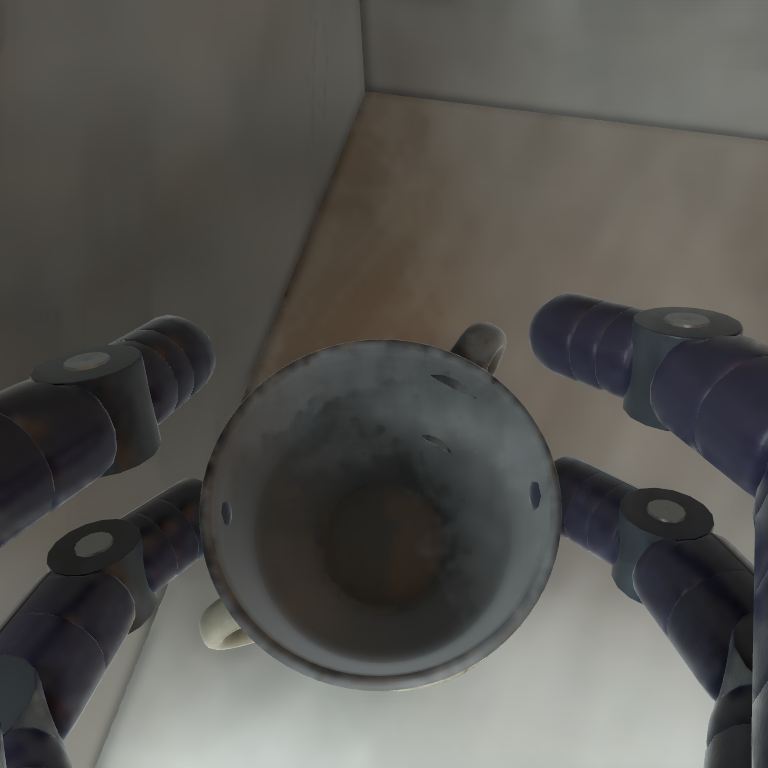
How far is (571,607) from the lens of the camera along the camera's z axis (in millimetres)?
241

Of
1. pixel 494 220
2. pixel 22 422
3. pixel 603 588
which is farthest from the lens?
pixel 494 220

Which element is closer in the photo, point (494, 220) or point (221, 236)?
point (221, 236)

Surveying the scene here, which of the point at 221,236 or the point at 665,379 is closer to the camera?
the point at 665,379

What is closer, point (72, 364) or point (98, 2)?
point (72, 364)

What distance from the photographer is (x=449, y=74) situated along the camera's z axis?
0.387 meters

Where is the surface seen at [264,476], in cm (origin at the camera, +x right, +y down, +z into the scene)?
(-3.5, 2.7, 18.2)

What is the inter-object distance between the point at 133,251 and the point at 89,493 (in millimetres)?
74

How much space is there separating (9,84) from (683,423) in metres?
0.149

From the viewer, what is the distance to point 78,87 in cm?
14.8

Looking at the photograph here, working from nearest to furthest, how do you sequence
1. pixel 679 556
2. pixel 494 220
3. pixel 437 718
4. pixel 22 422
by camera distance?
pixel 22 422
pixel 679 556
pixel 437 718
pixel 494 220

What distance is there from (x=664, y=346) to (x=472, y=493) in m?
0.093

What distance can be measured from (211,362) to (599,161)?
0.311 meters

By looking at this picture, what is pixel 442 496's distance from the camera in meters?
0.202

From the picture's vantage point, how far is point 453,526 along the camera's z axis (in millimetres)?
198

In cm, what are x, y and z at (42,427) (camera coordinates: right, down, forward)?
(-5.4, 0.7, 9.7)

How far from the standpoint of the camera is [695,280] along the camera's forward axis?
1.051 ft

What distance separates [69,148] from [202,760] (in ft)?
0.667

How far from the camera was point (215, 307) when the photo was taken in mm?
245

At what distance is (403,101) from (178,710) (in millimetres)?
363

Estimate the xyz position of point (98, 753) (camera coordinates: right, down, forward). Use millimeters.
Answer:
(-102, 132, 219)

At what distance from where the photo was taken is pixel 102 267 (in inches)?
6.69

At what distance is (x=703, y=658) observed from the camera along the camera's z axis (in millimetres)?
109
